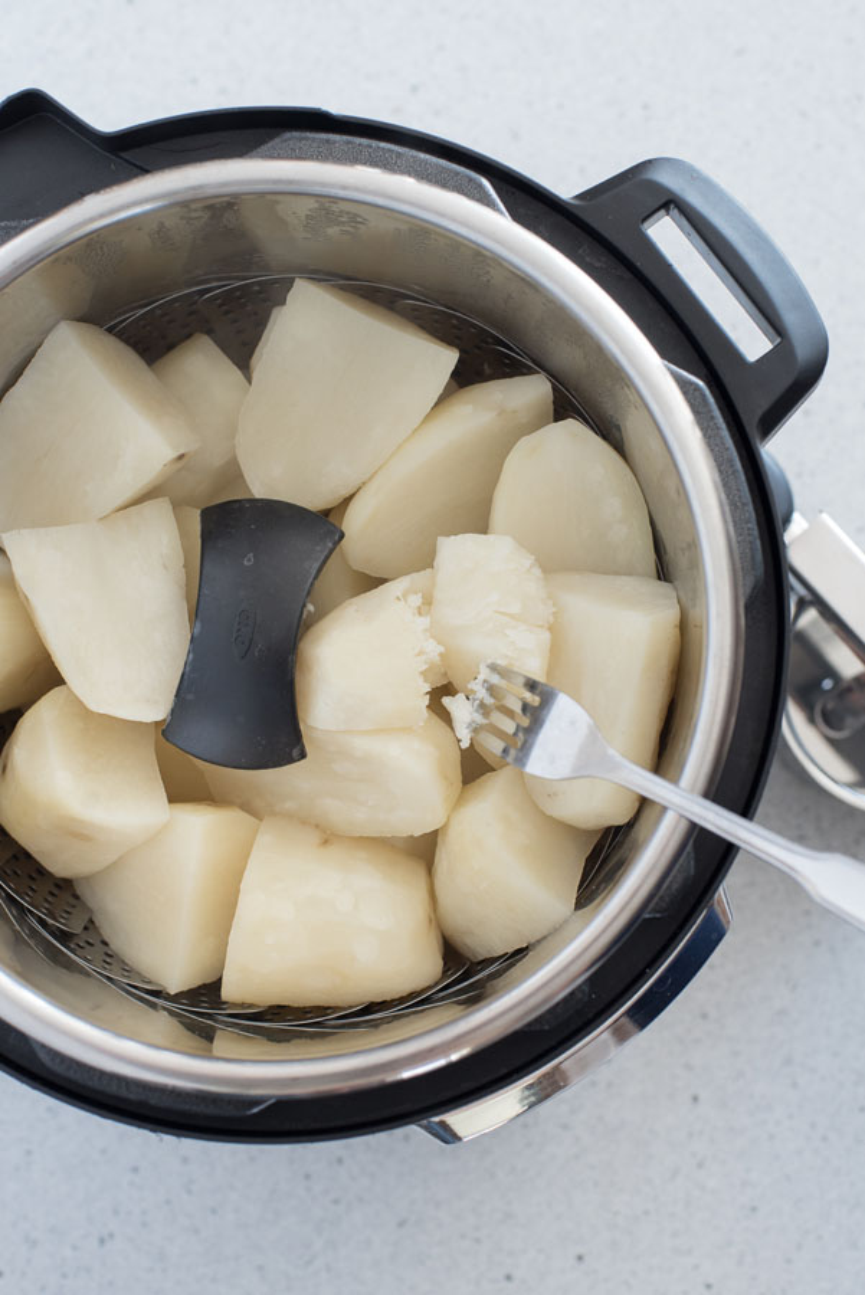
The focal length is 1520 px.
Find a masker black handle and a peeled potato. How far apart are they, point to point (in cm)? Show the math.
Masker black handle: at (740, 269), depth ≈ 41.8 cm
Peeled potato: at (354, 782), depth ≈ 42.9 cm
Offset across the image ≈ 17.7 cm
Depth offset = 42.9 - 41.8 = 1.1 cm
Total distance = sqrt(offset across the image^2 + depth offset^2) = sqrt(17.7^2 + 1.1^2) = 17.7 cm
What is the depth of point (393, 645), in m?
0.414
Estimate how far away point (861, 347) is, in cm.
52.0
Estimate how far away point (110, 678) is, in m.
0.423
